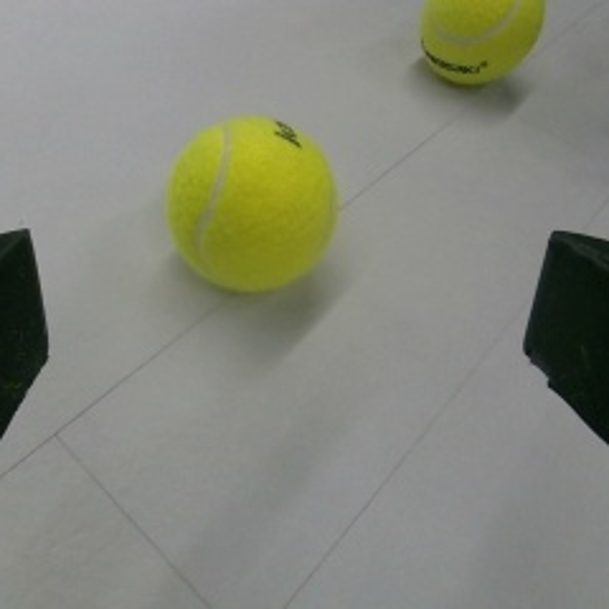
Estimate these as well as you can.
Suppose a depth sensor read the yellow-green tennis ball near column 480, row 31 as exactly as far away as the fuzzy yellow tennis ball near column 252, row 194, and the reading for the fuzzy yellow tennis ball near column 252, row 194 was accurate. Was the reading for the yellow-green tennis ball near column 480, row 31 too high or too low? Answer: too low
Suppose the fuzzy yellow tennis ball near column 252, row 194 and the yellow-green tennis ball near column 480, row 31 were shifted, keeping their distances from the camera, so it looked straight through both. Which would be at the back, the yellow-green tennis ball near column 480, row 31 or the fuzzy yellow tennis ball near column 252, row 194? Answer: the yellow-green tennis ball
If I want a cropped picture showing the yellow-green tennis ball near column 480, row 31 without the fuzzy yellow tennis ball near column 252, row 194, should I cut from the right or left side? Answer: left
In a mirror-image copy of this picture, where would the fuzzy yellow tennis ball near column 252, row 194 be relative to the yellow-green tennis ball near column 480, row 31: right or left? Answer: right
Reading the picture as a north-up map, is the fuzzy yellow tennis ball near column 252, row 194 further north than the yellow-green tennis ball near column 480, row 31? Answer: no
